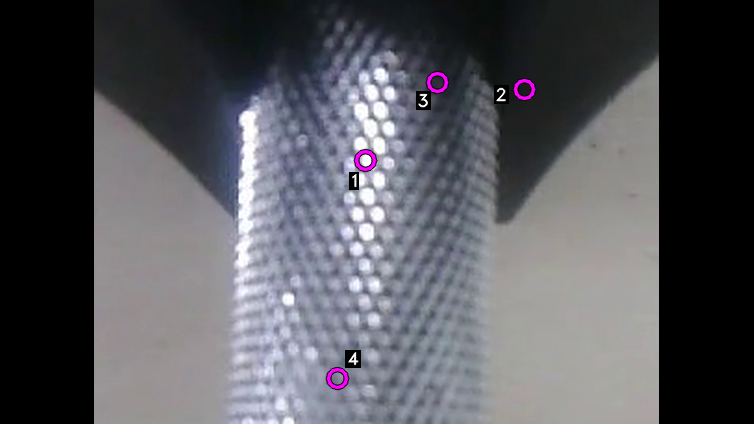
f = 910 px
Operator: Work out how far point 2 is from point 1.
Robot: 1.6 centimeters.
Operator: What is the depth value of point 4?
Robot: 8.1 centimeters.
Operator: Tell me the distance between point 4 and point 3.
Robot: 2.9 centimeters.
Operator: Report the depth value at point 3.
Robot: 8.8 centimeters.
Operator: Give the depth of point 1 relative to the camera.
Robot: 8.5 centimeters.
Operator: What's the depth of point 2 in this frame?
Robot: 8.6 centimeters.
